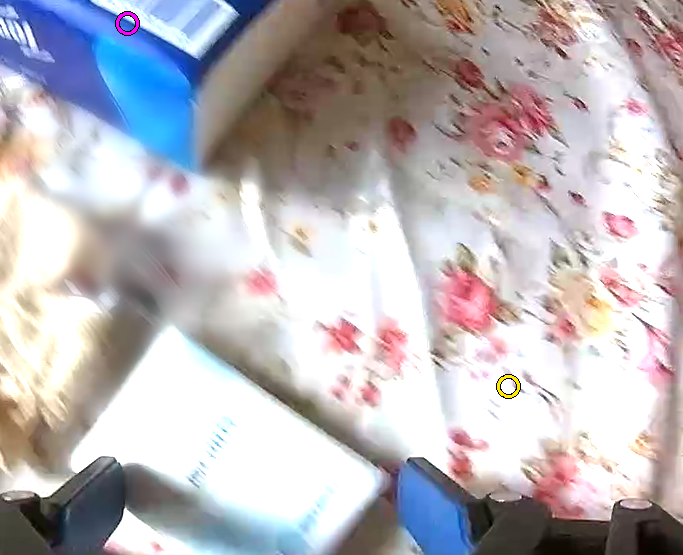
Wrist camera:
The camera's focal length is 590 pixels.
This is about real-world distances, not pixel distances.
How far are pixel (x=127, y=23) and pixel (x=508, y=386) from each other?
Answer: ~6.4 in
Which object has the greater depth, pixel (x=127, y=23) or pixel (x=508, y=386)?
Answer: pixel (x=508, y=386)
